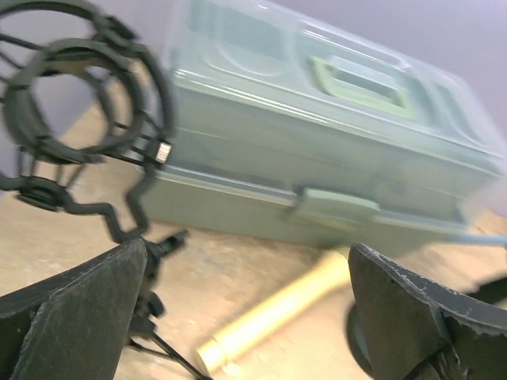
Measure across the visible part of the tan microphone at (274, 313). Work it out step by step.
Real size ~ 3.6 cm
Opposite edges: (264, 299), (284, 326)
Size in the image = sqrt((284 - 264)**2 + (326 - 299)**2) = 34 px
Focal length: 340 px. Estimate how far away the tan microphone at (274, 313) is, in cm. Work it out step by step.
Distance from the camera = focal length * real size / size in the image = 340 * 3.6 / 34 = 36.0 cm
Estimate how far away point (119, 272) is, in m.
0.120
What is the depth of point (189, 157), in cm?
32.3
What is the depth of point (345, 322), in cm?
42.6
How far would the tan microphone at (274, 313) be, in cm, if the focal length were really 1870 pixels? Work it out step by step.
Distance from the camera = focal length * real size / size in the image = 1870 * 3.6 / 34 = 198.0 cm
